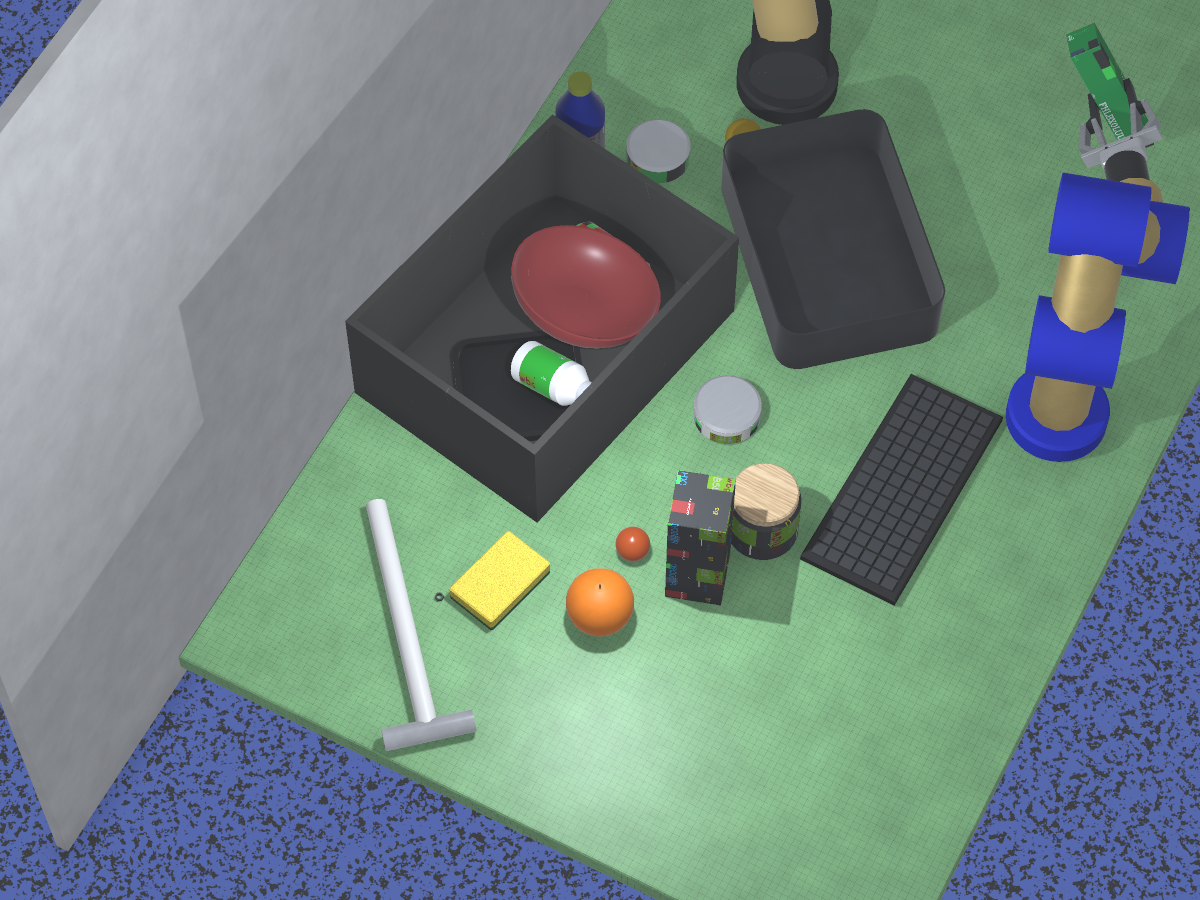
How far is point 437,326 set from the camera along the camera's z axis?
3983 millimetres

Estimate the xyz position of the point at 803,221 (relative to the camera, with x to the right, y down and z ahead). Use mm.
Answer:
(267, -300, 4064)

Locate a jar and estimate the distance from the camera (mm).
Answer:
(765,511), 3738 mm

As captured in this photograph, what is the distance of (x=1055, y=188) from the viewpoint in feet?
13.432

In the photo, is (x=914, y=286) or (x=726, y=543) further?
(x=914, y=286)

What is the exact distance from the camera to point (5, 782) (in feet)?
15.397

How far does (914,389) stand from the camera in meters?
3.920

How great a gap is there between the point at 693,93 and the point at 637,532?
700 millimetres

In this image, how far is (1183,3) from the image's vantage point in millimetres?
4248

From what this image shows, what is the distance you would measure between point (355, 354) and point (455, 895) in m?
1.091

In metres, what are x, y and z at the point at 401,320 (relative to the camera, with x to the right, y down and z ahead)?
(-0.250, -0.163, 3.902)

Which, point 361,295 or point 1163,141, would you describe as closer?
point 1163,141

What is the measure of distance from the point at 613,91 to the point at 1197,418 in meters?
1.337

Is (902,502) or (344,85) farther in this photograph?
(344,85)

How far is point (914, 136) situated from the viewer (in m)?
4.136

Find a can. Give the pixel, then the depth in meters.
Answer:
(659, 150), 4.082 meters

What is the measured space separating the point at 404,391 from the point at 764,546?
483 mm

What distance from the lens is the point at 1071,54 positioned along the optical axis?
394.1 cm

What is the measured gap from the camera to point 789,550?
12.545 feet
